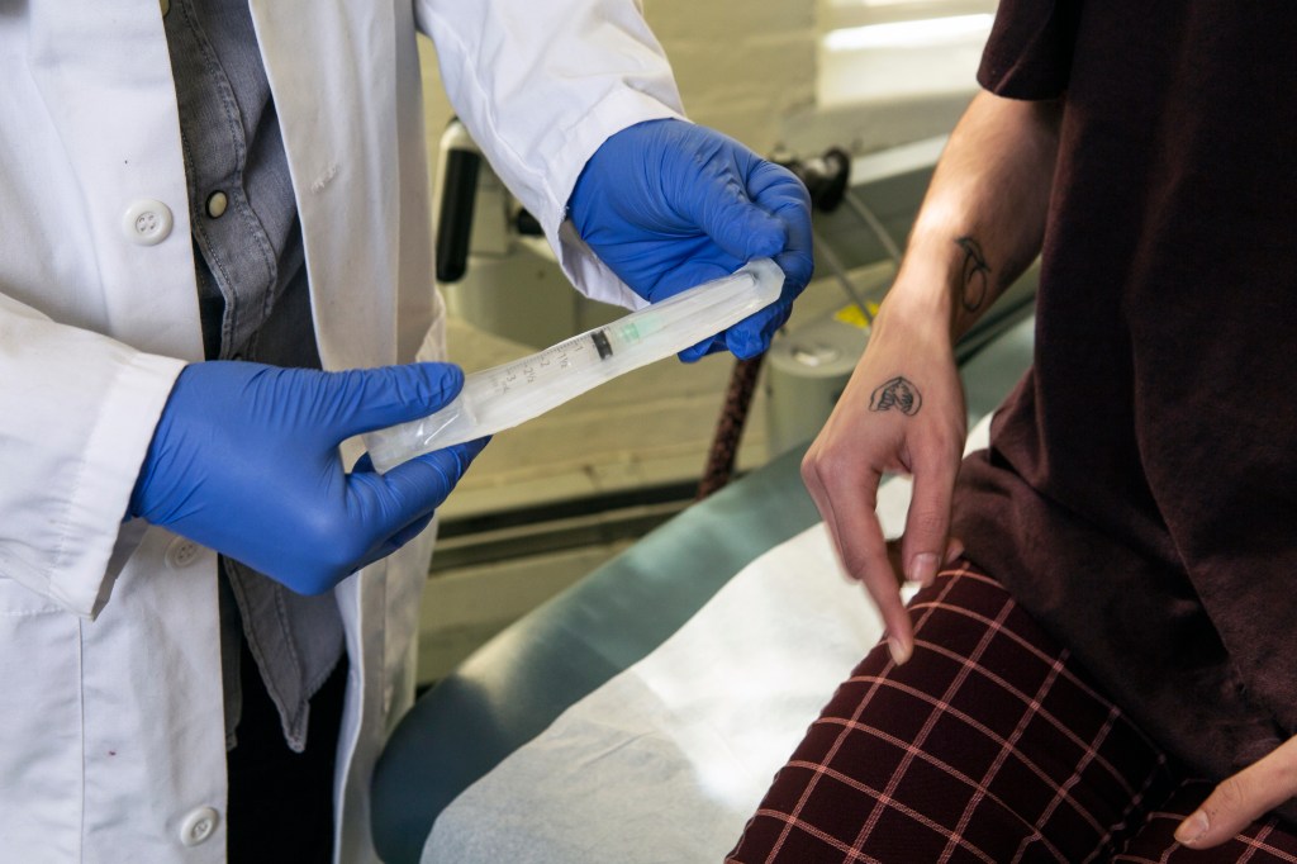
The blue nitrile glove @ (291, 465) is approximately 0.107 meters in width.
In this image, the depth of the blue nitrile glove @ (291, 465) is roughly 0.891 meters.
